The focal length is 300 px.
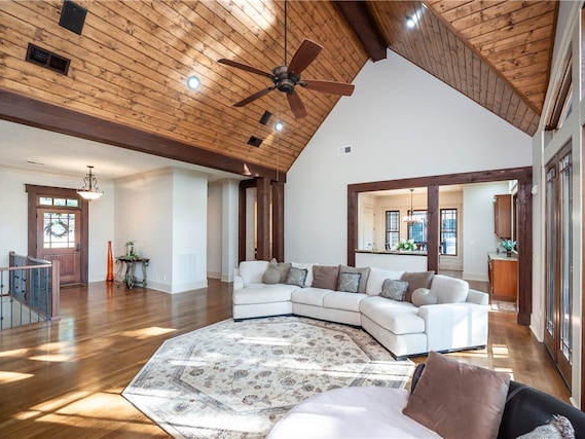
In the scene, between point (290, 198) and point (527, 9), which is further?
point (290, 198)

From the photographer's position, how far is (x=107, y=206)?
867 cm

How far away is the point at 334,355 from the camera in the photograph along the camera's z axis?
3.51 meters

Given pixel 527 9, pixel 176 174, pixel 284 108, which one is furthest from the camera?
pixel 176 174

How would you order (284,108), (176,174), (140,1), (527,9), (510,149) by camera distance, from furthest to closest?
(176,174)
(284,108)
(510,149)
(140,1)
(527,9)

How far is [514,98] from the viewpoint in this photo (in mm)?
3961

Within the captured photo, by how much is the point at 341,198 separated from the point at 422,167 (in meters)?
1.91

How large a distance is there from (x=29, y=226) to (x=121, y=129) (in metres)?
5.00

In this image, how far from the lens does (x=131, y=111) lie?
435cm

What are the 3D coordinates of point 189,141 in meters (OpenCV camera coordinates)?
(-1.86, -1.42, 5.43)

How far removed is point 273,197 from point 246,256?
1.91 meters

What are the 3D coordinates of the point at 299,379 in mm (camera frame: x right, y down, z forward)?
(75, 1590, 2944)

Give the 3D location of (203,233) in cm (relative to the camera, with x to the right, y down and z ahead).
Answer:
(-229, 37, 769)

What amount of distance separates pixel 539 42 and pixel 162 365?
17.0 feet

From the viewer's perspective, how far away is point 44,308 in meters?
5.43

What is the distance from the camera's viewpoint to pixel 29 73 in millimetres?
3324

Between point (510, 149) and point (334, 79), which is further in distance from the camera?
point (334, 79)

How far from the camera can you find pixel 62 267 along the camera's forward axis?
7759mm

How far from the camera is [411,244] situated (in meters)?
7.45

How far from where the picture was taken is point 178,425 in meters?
2.28

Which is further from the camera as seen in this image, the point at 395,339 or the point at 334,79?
the point at 334,79

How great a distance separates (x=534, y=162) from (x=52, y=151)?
8365 mm

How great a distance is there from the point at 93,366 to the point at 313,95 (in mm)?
5791
